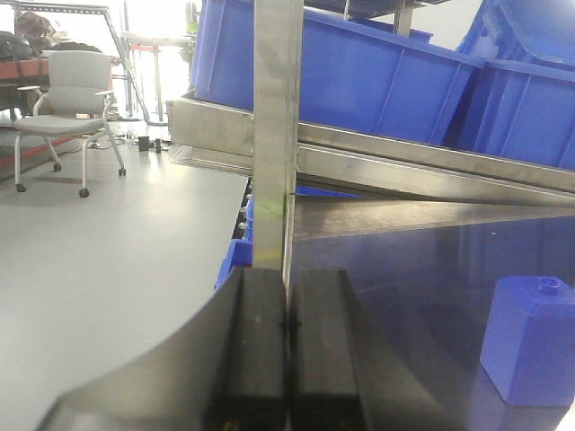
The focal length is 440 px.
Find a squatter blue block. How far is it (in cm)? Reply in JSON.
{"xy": [527, 354], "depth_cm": 27.3}
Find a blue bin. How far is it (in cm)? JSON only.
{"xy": [519, 118], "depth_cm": 68.4}
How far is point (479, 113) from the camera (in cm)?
72.5
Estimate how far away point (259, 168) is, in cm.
62.6
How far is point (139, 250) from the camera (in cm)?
180.3
